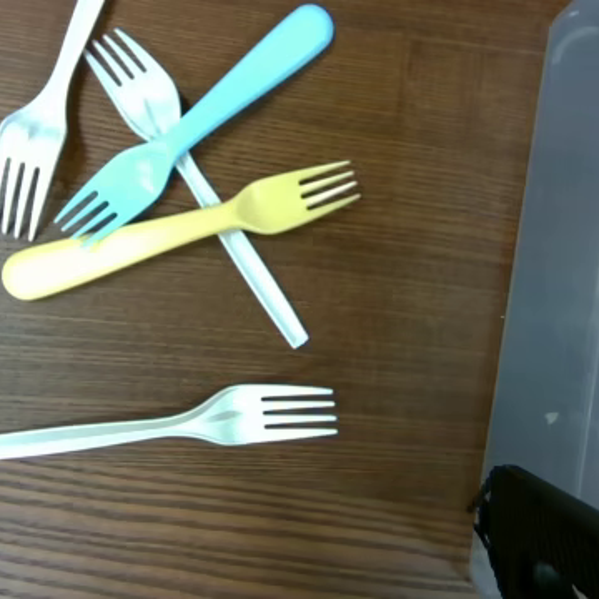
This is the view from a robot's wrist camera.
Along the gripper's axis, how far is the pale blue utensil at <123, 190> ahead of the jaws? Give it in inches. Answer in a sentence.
The approach depth from the fingertips to the pale blue utensil at <123, 190> is about 6.2 inches.
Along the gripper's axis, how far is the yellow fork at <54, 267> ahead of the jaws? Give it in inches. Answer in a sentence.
The approach depth from the fingertips to the yellow fork at <54, 267> is about 5.7 inches.
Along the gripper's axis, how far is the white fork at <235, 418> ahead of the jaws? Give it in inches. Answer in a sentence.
The approach depth from the fingertips to the white fork at <235, 418> is about 4.8 inches.
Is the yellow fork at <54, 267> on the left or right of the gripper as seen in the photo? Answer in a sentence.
To reach the yellow fork at <54, 267>, the hand has to go left.
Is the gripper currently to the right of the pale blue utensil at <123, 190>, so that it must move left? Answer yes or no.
yes
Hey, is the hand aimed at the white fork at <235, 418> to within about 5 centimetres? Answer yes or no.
no
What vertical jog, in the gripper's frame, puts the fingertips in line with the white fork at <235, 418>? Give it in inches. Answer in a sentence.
The gripper's vertical error to the white fork at <235, 418>, expressed in its own frame, is 3.2 inches down.
